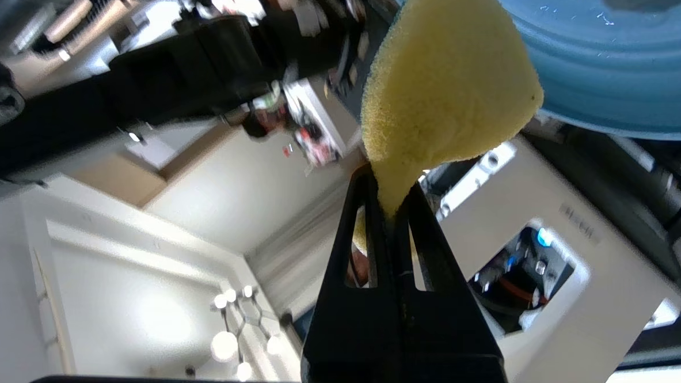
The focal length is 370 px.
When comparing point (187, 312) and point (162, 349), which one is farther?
point (187, 312)

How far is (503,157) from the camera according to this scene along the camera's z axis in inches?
12.80

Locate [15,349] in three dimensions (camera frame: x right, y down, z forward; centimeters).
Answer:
(-160.6, 78.3, 185.8)

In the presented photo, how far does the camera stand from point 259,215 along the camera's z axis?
14.985ft

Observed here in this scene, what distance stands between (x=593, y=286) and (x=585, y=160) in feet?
0.43

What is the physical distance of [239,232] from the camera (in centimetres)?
462.4

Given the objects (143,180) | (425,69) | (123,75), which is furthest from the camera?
(143,180)

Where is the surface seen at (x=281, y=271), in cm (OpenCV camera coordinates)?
(-74.7, 102.4, 474.9)

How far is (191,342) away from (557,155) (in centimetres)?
358.4

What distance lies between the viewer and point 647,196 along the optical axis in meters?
0.35

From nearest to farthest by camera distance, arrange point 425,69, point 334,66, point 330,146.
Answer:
point 425,69, point 334,66, point 330,146

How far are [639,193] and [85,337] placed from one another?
2.97 m

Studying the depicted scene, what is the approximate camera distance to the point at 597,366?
0.796 ft

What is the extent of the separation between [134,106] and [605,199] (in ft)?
1.36

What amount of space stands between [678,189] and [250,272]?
192.37 inches

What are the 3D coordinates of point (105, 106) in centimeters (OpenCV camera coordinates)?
(-19.3, -6.9, 30.7)

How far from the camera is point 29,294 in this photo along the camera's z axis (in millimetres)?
2133

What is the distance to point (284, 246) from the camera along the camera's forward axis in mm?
4879

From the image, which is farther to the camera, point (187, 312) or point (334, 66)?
point (187, 312)

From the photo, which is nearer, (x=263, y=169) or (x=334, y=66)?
(x=334, y=66)

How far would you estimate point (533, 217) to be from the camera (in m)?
0.29

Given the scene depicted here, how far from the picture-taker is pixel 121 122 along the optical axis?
1.029 ft

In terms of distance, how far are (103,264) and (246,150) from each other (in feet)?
5.17
